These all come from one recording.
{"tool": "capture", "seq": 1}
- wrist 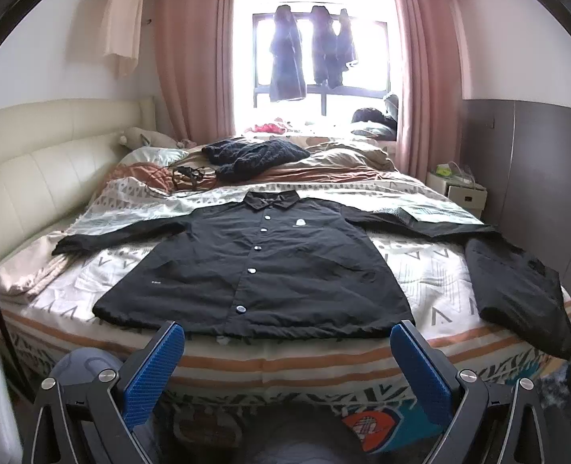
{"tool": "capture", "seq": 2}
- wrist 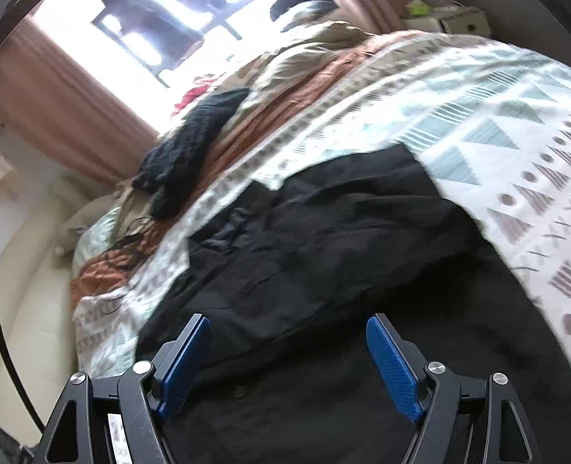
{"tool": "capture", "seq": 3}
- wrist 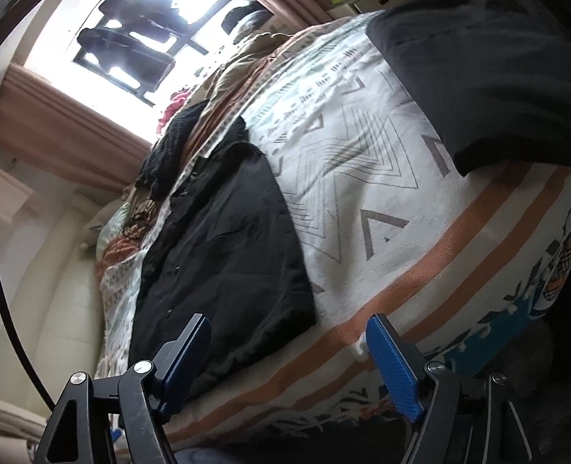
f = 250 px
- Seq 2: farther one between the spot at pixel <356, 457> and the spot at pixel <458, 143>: spot at pixel <458, 143>
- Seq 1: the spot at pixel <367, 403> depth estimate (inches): 10.9
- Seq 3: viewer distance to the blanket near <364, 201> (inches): 7.8
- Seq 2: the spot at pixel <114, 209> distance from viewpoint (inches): 35.9
